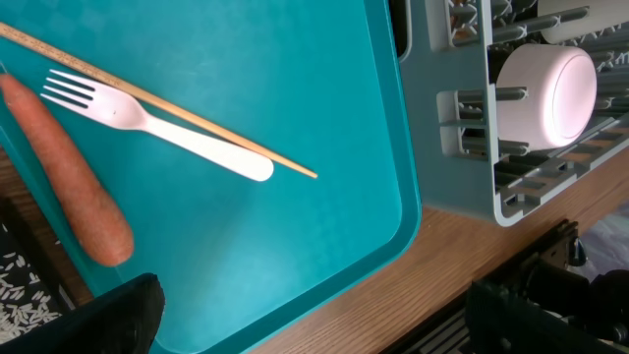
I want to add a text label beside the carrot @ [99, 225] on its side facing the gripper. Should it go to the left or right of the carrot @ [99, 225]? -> right
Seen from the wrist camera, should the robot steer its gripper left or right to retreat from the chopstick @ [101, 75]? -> right
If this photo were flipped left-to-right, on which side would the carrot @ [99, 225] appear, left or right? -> right
